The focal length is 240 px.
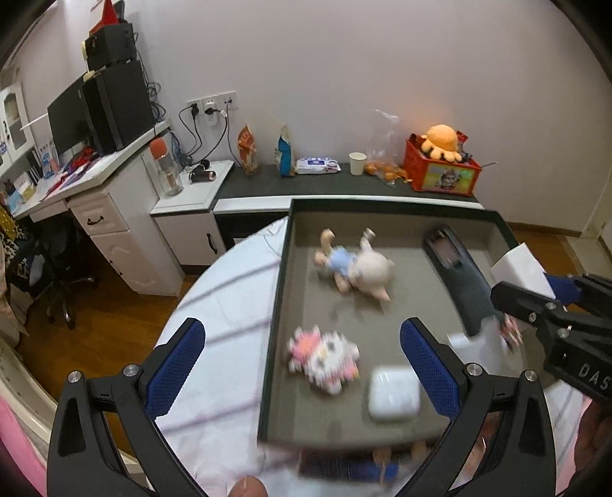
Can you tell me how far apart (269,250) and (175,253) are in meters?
0.951

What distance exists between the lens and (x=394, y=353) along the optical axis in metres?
0.185

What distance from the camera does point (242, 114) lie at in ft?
2.988

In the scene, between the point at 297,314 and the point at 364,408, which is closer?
the point at 364,408

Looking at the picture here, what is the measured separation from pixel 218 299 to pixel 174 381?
0.551 ft

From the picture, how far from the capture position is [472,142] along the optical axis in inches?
34.76

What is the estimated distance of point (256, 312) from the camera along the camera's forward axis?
22.5 centimetres

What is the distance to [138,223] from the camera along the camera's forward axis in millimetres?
776

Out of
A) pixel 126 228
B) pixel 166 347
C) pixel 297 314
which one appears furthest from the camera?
pixel 126 228

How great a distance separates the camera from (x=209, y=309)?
0.747 ft

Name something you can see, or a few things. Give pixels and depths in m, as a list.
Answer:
- white earbud case [394,394]: 0.145 m
- bed cover [226,305]: 0.231 m

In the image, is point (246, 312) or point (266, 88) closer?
point (246, 312)

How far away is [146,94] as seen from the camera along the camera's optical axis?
2.326 ft

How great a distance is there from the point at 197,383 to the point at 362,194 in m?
0.858

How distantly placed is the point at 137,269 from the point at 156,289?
0.561ft

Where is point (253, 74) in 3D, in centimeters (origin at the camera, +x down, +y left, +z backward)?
(-74.5, 19.7, -77.3)

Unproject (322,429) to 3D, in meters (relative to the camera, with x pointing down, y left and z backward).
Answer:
(0.140, -0.018, -0.147)

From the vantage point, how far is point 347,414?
0.154m
